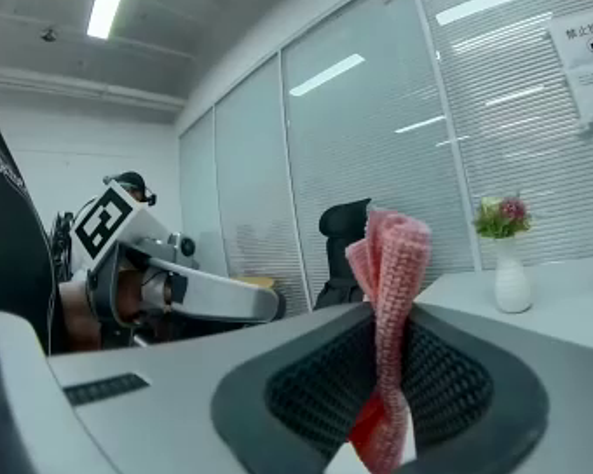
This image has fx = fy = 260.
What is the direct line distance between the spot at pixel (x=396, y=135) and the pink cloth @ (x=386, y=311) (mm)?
1298 millimeters.
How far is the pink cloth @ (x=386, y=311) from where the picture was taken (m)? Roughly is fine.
0.10 meters.
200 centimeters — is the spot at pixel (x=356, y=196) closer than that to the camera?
Yes.
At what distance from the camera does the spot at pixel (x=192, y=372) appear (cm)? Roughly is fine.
7 centimeters.
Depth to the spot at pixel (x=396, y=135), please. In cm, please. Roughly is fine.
119 centimeters.
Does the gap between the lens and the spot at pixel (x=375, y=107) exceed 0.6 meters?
Yes.
